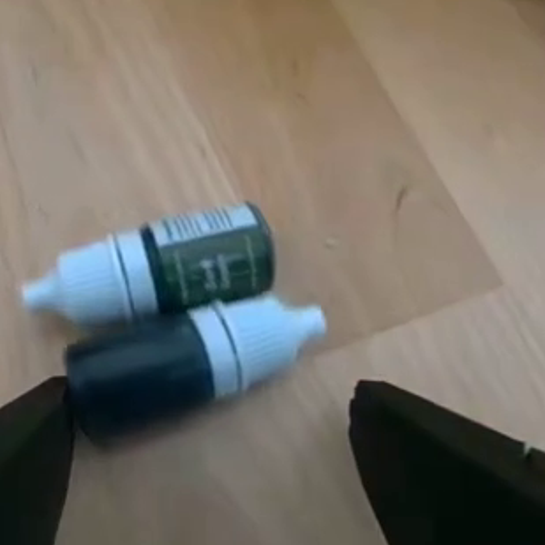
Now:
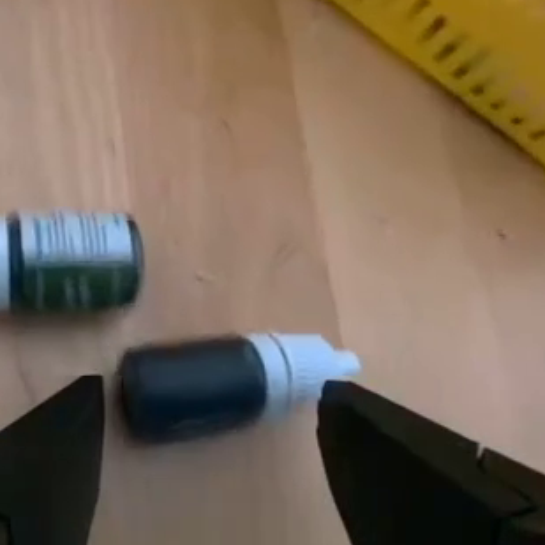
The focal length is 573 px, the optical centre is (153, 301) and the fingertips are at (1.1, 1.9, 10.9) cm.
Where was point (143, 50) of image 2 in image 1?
[201, 61]
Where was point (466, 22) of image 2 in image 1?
out of view
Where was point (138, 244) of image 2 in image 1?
[267, 230]
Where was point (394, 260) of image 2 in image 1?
[518, 168]
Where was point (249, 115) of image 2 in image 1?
[321, 79]
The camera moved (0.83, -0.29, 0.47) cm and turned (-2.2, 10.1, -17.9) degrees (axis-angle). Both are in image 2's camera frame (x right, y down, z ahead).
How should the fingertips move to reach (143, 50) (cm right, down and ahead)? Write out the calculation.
Match in image 1: (201, 61)
Lens distortion: small
Without the rotation = (201, 61) rotated by (2.2, -10.1, 17.9) degrees = (177, 49)
Shift in x = 177 - 143 = 34 px
Pixels from centre = 177 - 153 = 24 px
Depth = (focal length × move right - pixels from centre × move ahead) / shift = (573 × 0.83 - 24 × 0.47) / 34 = (475.59 - 11.28) / 34 = 464.31 / 34 = 13.7 cm
Right of the camera = (x - centre x) × depth / focal length = (143 - 153) × 13.7 / 573 = -0.2 cm
Down from the camera = (y - centre y) × depth / focal length = (50 - 301) × 13.7 / 573 = -6.0 cm
From the fingertips = (right, down, depth) - fingertips = (-0.2, -6.0, 13.7) - (1.1, 1.9, 10.9) = (-1.3, -7.9, 2.8) cm
Would closing now pinch that exact spot? no
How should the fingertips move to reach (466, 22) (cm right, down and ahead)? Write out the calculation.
Match in image 1: out of view, so can't triangulate
Depth ≈ 13.9 cm
Right of the camera ≈ 7.7 cm
Down from the camera ≈ -6.9 cm
From the fingertips = (right, down, depth) - fingertips = (7.7, -6.9, 13.9) - (1.1, 1.9, 10.9) = (6.6, -8.8, 3.0) cm
Would closing now pinch that exact spot? no
